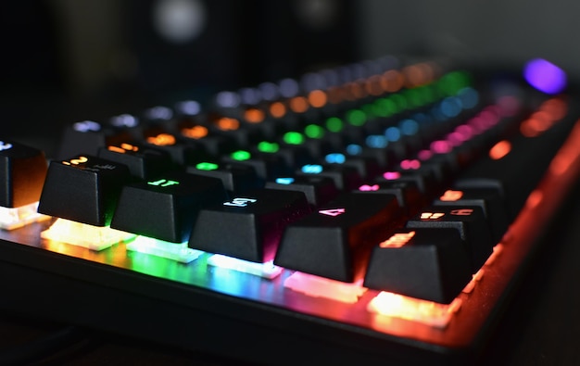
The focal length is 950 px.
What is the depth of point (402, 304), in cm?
17.4
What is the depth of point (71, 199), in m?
0.198
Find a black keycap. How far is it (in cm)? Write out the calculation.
Location: (338, 235)
Edge pixels: (282, 266), (397, 204)
Size in the image = √((397 − 282)² + (266 − 204)²) = 131 px
Real size ≈ 2.5 cm
Distance from the camera = focal length × real size ÷ size in the image = 950 × 2.5 ÷ 131 = 18.1 cm
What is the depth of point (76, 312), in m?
0.195
